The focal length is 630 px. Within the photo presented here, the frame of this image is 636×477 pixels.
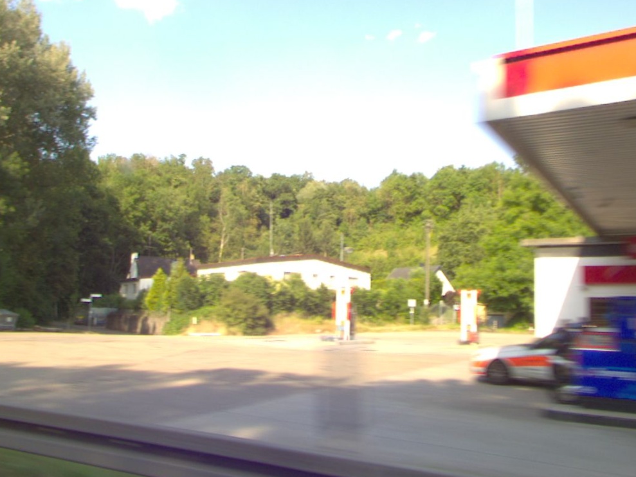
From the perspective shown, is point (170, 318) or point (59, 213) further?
point (59, 213)

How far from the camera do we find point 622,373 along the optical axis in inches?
444

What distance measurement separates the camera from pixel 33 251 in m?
59.8

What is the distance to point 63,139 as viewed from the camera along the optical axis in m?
61.1

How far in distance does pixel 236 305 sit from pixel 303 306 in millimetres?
15282

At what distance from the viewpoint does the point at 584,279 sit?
75.0 feet

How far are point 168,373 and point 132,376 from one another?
113 centimetres

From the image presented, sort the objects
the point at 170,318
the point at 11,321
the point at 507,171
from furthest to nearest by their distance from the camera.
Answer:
the point at 507,171 > the point at 170,318 > the point at 11,321

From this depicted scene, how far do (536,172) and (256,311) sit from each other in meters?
33.9

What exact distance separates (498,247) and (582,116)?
54.6m

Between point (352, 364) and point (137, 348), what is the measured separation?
360 inches

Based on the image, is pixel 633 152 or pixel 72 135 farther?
pixel 72 135

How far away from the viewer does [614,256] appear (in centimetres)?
2264

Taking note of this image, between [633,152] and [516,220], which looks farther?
[516,220]

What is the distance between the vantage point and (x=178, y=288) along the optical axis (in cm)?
5458

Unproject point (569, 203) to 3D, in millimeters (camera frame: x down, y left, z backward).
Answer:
(-856, -6489, -17035)

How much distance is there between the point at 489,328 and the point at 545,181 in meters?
48.6

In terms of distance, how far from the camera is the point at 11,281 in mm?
49360

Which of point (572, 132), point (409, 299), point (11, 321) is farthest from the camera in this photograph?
point (409, 299)

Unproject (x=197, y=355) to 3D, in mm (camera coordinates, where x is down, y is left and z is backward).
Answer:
(4101, 4432, -22626)

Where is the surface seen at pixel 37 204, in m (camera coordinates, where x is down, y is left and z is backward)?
(-3.05, 25.89, -56.60)

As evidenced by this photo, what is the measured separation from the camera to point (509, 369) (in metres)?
16.5

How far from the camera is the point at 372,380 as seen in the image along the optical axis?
1649cm
